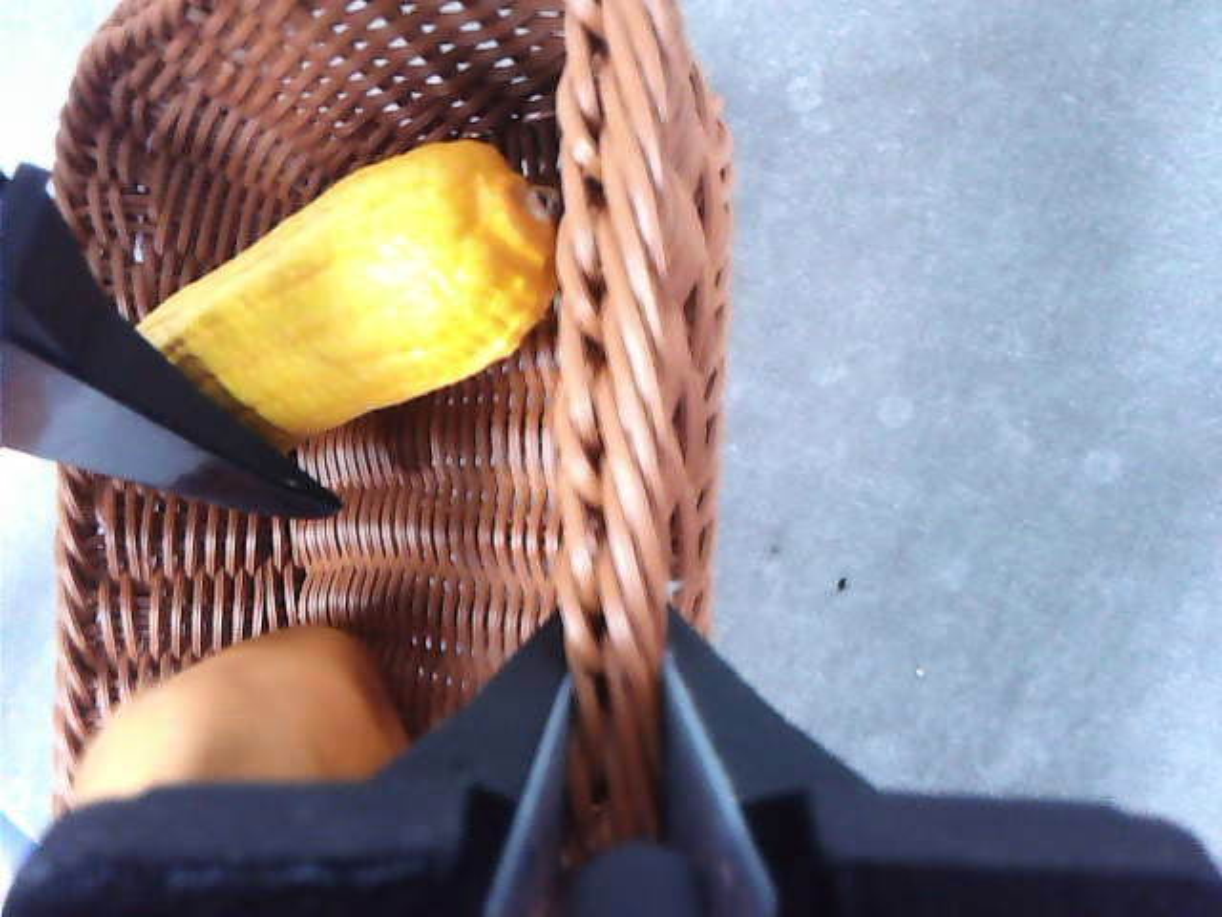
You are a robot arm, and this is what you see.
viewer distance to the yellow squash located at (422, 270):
6.1 inches.
